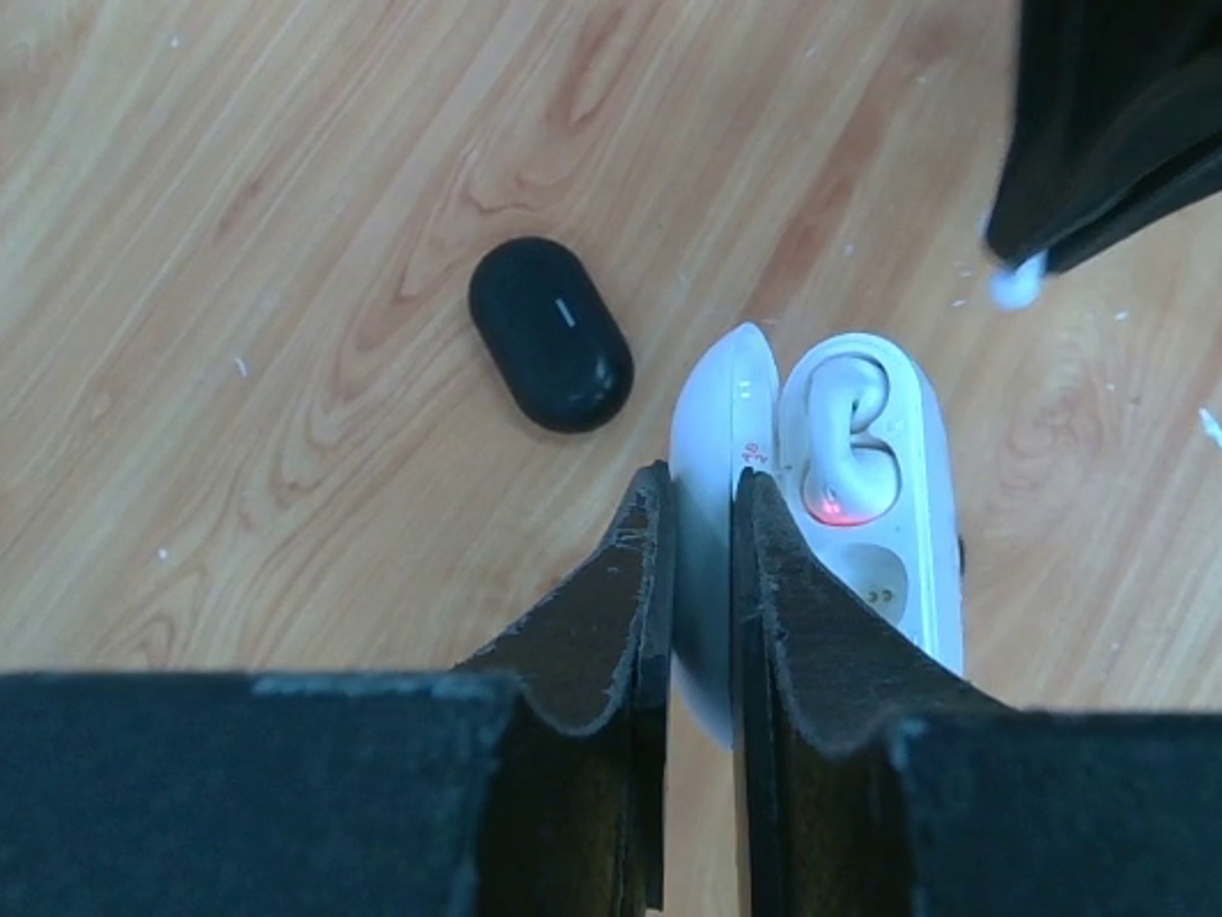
* **the black pill-shaped case @ 540,318 width (real):** 3.8 centimeters.
* **the white earbud @ 853,467 to the charging case @ 745,417 dist:** 1.9 centimeters.
* **length estimate for the black pill-shaped case @ 540,318:** 6.6 centimeters.
* **distance from camera to the charging case @ 745,417:** 14.6 centimeters.
